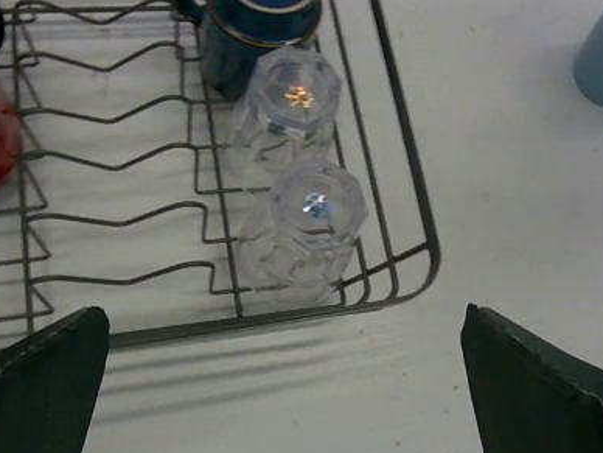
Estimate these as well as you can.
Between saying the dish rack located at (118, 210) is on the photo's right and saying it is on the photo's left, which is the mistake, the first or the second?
the first

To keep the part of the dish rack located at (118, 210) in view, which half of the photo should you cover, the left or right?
right

